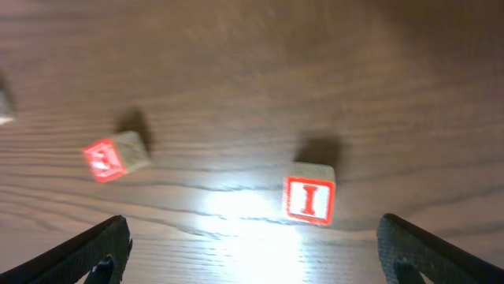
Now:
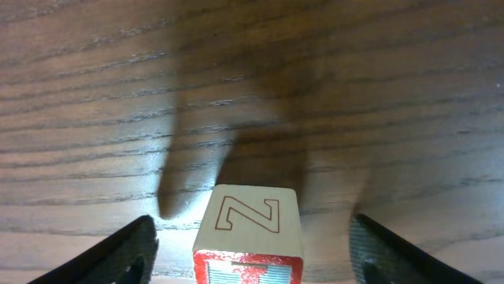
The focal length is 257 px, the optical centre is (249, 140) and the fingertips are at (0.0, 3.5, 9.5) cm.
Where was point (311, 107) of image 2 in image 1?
[341, 124]
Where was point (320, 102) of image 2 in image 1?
[345, 121]
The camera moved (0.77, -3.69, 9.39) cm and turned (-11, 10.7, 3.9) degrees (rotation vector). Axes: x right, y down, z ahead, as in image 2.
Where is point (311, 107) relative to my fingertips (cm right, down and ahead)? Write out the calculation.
Match in image 1: (341, 124)
Lens distortion: small
Corrected for the turn = (341, 124) rotated by (11, -10.7, -3.9) degrees = (289, 71)
Disparity in y = 71 − 107 = -36 px
Pixels from centre = 71 − 140 = -69 px
Depth = (focal length × move down − pixels from centre × move ahead) ÷ disparity = (257 × (-3.69) − (-69) × 9.39) ÷ (-36) = (-948.33 − (-647.91)) ÷ (-36) = -300.42 ÷ (-36) = 8.3 cm
Right of the camera = (x − centre x) × depth ÷ focal length = (311 − 249) × 8.3 ÷ 257 = 2.0 cm
Down from the camera = (y − centre y) × depth ÷ focal length = (107 − 140) × 8.3 ÷ 257 = -1.1 cm
Offset = (right, down, depth) − fingertips = (2.0, -1.1, 8.3) − (0.0, 3.5, 9.5) = (2.0, -4.6, -1.2) cm
Between the fingers? no
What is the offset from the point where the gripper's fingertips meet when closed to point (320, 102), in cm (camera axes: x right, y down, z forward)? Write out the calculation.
Match in image 1: (345, 121)
Lens distortion: small
Corrected for the turn = (345, 121) rotated by (11, -10.7, -3.9) degrees = (292, 67)
Disparity in y = 67 − 102 = -35 px
Pixels from centre = 67 − 140 = -73 px
Depth = (focal length × move down − pixels from centre × move ahead) ÷ disparity = (257 × (-3.69) − (-73) × 9.39) ÷ (-35) = (-948.33 − (-685.47)) ÷ (-35) = -262.86 ÷ (-35) = 7.5 cm
Right of the camera = (x − centre x) × depth ÷ focal length = (320 − 249) × 7.5 ÷ 257 = 2.1 cm
Down from the camera = (y − centre y) × depth ÷ focal length = (102 − 140) × 7.5 ÷ 257 = -1.1 cm
Offset = (right, down, depth) − fingertips = (2.1, -1.1, 7.5) − (0.0, 3.5, 9.5) = (2.1, -4.6, -2.0) cm
Between the fingers? no
